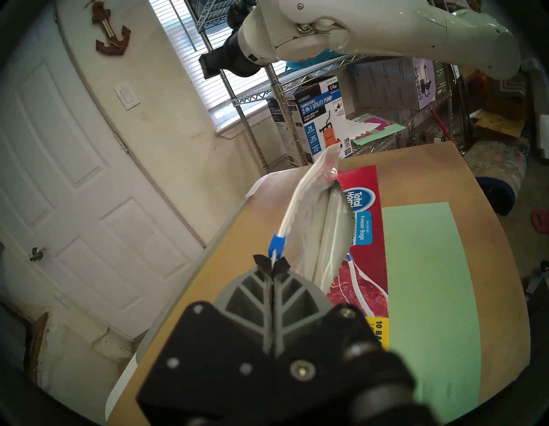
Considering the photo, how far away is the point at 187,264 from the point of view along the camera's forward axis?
1.258m

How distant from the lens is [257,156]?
3.902ft

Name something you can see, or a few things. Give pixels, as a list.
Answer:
- clear ziplock bag (306, 207)
- blue zipper (276, 242)

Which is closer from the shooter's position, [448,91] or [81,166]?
[81,166]

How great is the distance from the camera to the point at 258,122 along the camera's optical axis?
1.115m

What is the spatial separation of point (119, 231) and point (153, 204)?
236 millimetres

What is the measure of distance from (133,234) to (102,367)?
88.9cm

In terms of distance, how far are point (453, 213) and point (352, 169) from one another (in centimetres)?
22.8

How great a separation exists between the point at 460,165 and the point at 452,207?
0.124 meters

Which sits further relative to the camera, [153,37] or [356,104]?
[356,104]

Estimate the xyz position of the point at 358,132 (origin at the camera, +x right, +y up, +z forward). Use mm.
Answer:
(406, 381, 967)

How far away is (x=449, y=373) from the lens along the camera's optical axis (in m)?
0.131

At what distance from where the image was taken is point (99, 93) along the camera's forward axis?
0.739 m

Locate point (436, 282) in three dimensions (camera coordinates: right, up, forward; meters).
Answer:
(0.177, -0.076, 0.204)

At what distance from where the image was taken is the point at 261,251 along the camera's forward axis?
0.354 m

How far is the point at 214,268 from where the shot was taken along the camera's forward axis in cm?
36.5

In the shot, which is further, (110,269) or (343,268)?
(110,269)

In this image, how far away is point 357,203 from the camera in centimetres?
35.8
